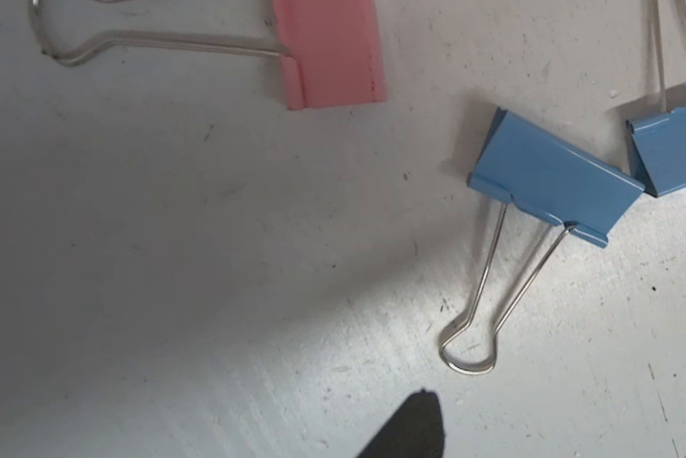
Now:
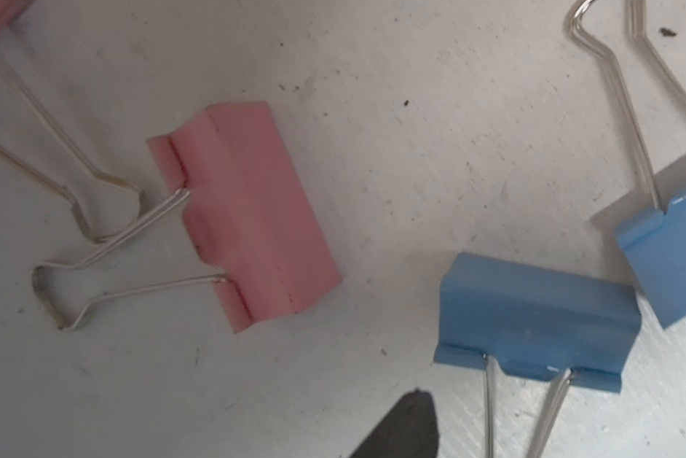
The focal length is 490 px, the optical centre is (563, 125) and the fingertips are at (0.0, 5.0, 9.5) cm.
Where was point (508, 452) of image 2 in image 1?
[490, 291]
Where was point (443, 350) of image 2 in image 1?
[474, 179]
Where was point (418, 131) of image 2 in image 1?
out of view
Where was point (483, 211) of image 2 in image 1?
[525, 79]
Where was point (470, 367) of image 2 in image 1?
[495, 200]
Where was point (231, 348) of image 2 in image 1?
[250, 133]
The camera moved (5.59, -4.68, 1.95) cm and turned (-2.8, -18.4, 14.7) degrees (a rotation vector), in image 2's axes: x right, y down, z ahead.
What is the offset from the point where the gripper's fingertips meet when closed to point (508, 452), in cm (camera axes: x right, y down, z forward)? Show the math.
In image 1: (490, 291)
Lens distortion: small
Without the rotation = (490, 291) rotated by (2.8, 18.4, -14.7) degrees = (689, 260)
Shift in y = 260 - 452 = -192 px
Pixels from centre = 260 - 125 = 135 px
Depth = (focal length * move down - pixels from centre * move ahead) / shift = (490 * (-4.68) - 135 * 1.95) / (-192) = (-2293.2 - 263.25) / (-192) = -2556.45 / (-192) = 13.3 cm
Right of the camera ~ -1.6 cm
Down from the camera ~ 8.3 cm
From the fingertips = (right, down, depth) - fingertips = (-1.6, 8.3, 13.3) - (0.0, 5.0, 9.5) = (-1.6, 3.3, 3.8) cm
Between the fingers? no
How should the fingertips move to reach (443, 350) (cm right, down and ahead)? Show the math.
In image 1: (474, 179)
Lens distortion: small
Without the rotation = (474, 179) rotated by (2.8, 18.4, -14.7) degrees = (645, 155)
Shift in x = 645 - 443 = 202 px
Pixels from centre = 645 - 563 = 82 px
Depth = (focal length * move right - pixels from centre * move ahead) / shift = (490 * 5.59 - 82 * 1.95) / 202 = (2739.1 - 159.9) / 202 = 2579.2 / 202 = 12.8 cm
Right of the camera ~ -3.2 cm
Down from the camera ~ 5.5 cm
From the fingertips = (right, down, depth) - fingertips = (-3.2, 5.5, 12.8) - (0.0, 5.0, 9.5) = (-3.2, 0.5, 3.3) cm
Between the fingers? no
